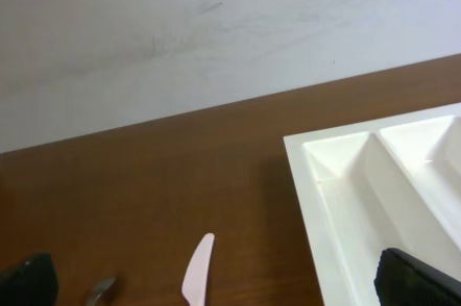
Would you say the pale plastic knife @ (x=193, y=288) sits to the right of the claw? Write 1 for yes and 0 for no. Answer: 0
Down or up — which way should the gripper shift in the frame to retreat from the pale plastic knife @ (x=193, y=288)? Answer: Up
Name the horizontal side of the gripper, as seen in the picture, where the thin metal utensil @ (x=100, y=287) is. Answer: Left
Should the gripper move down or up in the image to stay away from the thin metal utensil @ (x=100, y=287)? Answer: Up
